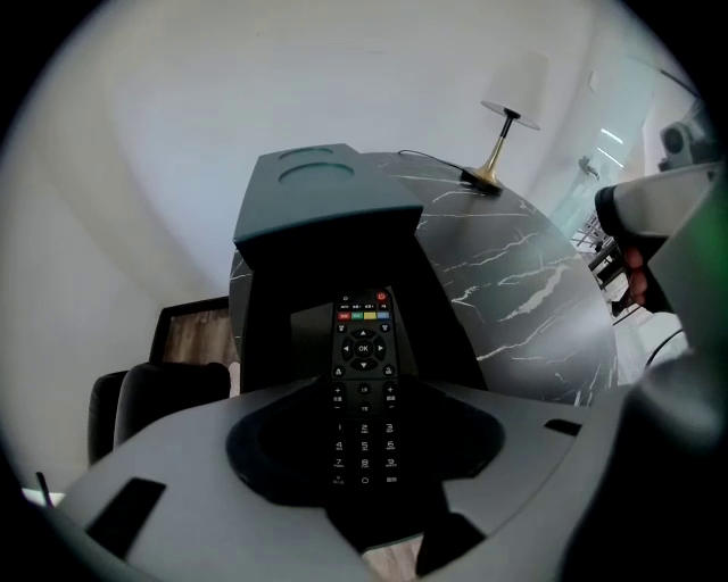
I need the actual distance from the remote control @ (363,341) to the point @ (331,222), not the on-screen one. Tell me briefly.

Roughly 8.4 cm in a straight line.

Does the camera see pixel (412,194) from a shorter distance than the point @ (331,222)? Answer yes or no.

No

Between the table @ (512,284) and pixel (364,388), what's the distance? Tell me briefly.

About 22.5 cm, straight-line.

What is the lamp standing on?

The dark round table

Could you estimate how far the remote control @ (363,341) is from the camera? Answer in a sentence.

It's about 10.7 cm away.

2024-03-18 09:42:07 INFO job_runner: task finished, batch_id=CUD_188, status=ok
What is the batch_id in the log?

CUD_188

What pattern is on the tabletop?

White marble-like veins on black

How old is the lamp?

I can't tell the lamp's age from the photo.

